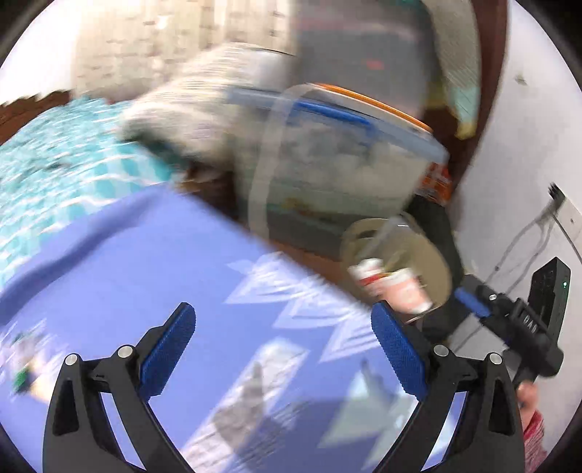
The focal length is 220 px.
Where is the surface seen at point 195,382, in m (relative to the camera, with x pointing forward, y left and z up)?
(0.167, 0.085, -0.129)

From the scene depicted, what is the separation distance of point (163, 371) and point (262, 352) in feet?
0.48

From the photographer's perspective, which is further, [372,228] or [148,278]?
[372,228]

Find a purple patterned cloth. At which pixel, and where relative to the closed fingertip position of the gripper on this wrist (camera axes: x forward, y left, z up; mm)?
(145, 273), offset (120, 185, -4)

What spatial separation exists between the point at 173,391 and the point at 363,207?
47.0cm

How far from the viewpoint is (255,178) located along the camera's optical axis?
49.9 cm

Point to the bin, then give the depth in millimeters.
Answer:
[432,254], 384 millimeters

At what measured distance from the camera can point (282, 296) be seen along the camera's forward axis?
0.25 meters

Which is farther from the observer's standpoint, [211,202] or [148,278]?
[211,202]

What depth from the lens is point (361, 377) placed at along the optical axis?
7.33 inches

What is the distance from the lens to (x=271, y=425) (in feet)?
0.48

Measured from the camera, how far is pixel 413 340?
2.85 inches

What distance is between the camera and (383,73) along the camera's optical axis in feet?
1.03

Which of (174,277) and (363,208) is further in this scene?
(363,208)

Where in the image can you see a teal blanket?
[54,163]

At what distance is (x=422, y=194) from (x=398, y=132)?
890 millimetres

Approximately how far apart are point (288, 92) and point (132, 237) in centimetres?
36.3

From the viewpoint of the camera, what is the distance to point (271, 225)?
595mm

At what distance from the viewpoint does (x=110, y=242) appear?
0.28 m

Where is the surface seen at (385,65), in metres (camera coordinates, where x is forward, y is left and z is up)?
(0.300, -0.197, 0.352)
